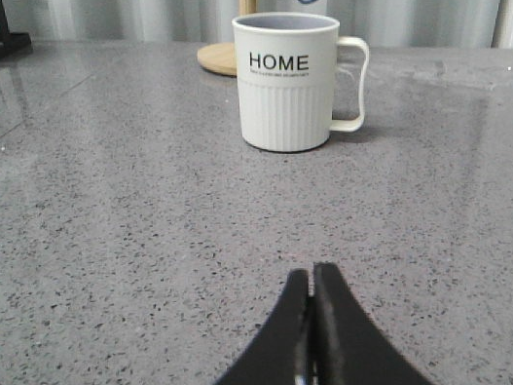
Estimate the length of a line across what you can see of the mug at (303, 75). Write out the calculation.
True span ~ 11.8 cm
Edge pixels: (299, 12), (309, 148)
Span in the image = sqrt((309 - 299)**2 + (148 - 12)**2) = 136 px
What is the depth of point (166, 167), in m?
0.359
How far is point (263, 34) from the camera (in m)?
0.344
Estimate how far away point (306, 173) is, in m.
0.357
